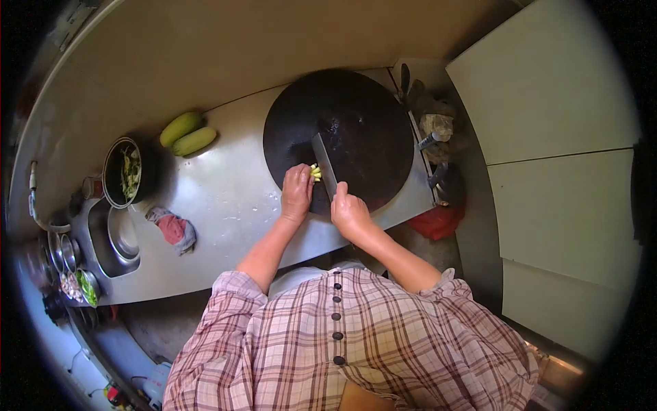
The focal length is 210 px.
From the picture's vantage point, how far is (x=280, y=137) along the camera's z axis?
1.756 feet

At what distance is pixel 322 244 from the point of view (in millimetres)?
598

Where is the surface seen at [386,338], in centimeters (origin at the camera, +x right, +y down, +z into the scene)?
(6.8, 16.6, 19.1)

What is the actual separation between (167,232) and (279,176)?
0.378 meters

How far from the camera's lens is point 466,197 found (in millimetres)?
1153

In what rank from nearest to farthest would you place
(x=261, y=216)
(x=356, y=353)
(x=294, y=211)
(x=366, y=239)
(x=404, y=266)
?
1. (x=356, y=353)
2. (x=404, y=266)
3. (x=366, y=239)
4. (x=294, y=211)
5. (x=261, y=216)

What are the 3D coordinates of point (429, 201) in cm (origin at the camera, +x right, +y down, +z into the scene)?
(35.0, 2.8, 66.0)

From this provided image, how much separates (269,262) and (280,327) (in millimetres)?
208

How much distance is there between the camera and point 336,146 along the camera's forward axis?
56.4cm

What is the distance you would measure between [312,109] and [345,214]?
321 millimetres

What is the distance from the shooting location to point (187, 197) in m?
0.531

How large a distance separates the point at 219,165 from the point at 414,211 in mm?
626

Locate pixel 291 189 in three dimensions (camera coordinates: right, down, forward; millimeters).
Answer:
(-82, -10, 487)

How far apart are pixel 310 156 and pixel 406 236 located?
135.3 centimetres

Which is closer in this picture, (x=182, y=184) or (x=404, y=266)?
(x=404, y=266)

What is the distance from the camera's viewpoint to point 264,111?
0.590m

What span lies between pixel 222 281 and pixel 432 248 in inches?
67.39

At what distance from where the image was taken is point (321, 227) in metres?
0.589

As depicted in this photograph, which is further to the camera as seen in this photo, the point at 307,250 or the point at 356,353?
the point at 307,250

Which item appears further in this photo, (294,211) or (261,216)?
(261,216)

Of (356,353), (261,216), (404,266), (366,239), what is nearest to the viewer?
(356,353)

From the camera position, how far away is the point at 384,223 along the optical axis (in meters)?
0.651

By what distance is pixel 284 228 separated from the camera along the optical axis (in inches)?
18.25
